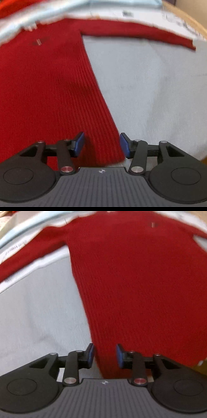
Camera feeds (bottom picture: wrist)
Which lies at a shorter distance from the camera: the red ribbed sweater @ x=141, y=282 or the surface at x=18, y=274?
The red ribbed sweater @ x=141, y=282 sits closer.

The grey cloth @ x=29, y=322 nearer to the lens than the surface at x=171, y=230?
yes

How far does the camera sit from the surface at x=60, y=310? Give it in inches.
8.7 inches from the camera.

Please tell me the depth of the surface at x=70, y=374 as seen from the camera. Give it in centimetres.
Depth: 6.6 centimetres.

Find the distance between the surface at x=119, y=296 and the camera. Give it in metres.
0.204 metres or so.

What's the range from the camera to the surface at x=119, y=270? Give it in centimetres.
22.8 centimetres or so.

